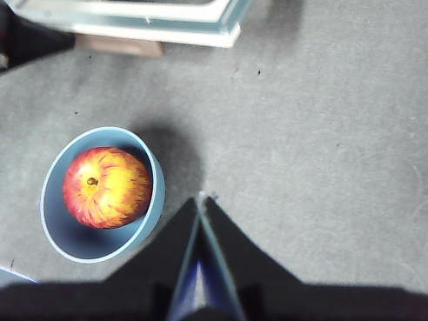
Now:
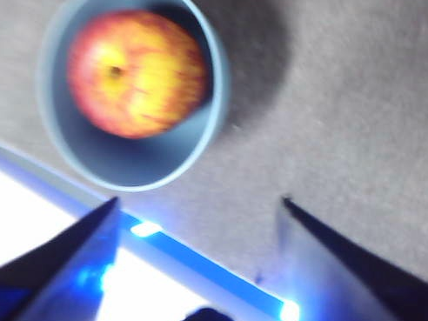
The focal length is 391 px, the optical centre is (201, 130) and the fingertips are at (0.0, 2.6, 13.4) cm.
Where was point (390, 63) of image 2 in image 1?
[258, 173]
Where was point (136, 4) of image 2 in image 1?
[107, 144]
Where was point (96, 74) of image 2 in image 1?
[81, 183]
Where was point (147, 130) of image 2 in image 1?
[110, 217]
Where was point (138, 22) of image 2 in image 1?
[109, 151]
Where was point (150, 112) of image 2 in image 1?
[113, 203]
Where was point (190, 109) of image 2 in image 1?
[139, 205]
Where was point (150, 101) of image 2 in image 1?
[114, 195]
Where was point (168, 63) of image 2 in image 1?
[126, 173]
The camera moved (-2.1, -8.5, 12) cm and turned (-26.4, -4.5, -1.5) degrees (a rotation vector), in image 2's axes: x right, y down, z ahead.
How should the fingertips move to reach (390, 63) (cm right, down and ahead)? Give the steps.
In image 1: (258, 173)
Lens distortion: small
Without the rotation = (258, 173) rotated by (26.4, 4.5, 1.5) degrees = (296, -12)
Parallax in x = 296 - 390 = -94 px
Pixels from centre = 296 - 201 = 95 px
Depth = (focal length * move right - pixels from centre * move ahead) / parallax = (391 * (-2.1) - 95 * 12) / (-94) = (-821.1 - 1140) / (-94) = -1961.1 / (-94) = 20.9 cm
Right of the camera = (x - centre x) * depth / focal length = (390 - 201) * 20.9 / 391 = 10.1 cm
Down from the camera = (y - centre y) * depth / focal length = (63 - 130) * 20.9 / 391 = -3.6 cm
Offset = (right, down, depth) - fingertips = (10.1, -3.6, 20.9) - (0.0, 2.6, 13.4) = (10.1, -6.2, 7.5) cm
Between the fingers? no
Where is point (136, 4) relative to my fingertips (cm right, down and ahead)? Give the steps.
In image 1: (107, 144)
Lens distortion: small
Without the rotation = (107, 144) rotated by (26.4, 4.5, 1.5) degrees = (134, -48)
Parallax in y = -48 - 4 = -52 px
Pixels from centre = -48 - 130 = -178 px
Depth = (focal length * move down - pixels from centre * move ahead) / parallax = (391 * (-8.5) - (-178) * 12) / (-52) = (-3323.5 - (-2136)) / (-52) = -1187.5 / (-52) = 22.8 cm
Right of the camera = (x - centre x) * depth / focal length = (136 - 201) * 22.8 / 391 = -3.8 cm
Down from the camera = (y - centre y) * depth / focal length = (4 - 130) * 22.8 / 391 = -7.3 cm
Offset = (right, down, depth) - fingertips = (-3.8, -7.3, 22.8) - (0.0, 2.6, 13.4) = (-3.8, -9.9, 9.4) cm
Between the fingers? no
